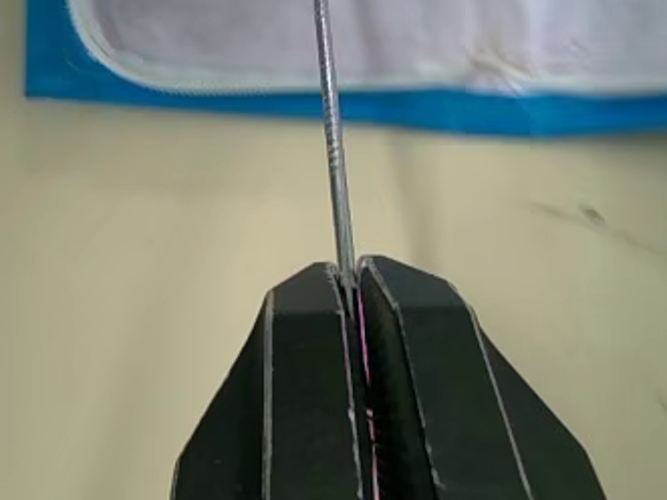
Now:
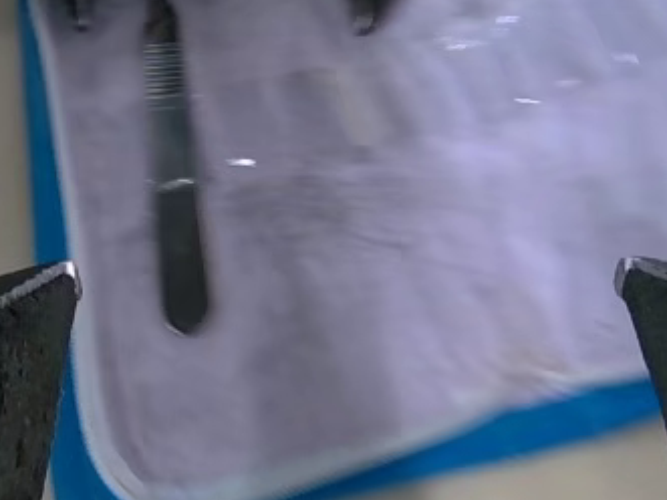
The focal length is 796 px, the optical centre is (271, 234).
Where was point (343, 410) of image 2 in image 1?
[314, 41]
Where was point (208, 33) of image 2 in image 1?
out of view
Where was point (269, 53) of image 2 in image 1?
out of view
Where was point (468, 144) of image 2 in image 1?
out of view
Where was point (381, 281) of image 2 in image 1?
out of view
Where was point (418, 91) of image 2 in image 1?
out of view
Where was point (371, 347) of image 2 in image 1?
out of view
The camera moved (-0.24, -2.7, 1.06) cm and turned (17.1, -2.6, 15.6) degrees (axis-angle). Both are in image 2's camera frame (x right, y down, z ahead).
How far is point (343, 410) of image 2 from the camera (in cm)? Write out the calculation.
In image 1: (314, 41)
Lens distortion: small
With the camera's turn undone = (314, 41) rotated by (-17.1, 2.6, -15.6) degrees = (328, 270)
Disparity in y = 270 − 410 = -140 px
Pixels from centre = 270 − 234 = 36 px
Depth = (focal length × move down − pixels from centre × move ahead) ÷ disparity = (796 × (-2.7) − 36 × 1.06) ÷ (-140) = (-2149.2 − 38.16) ÷ (-140) = -2187.36 ÷ (-140) = 15.6 cm
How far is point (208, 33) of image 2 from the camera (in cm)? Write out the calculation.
In image 1: out of view, so can't triangulate
Estimated depth ≈ 21.8 cm
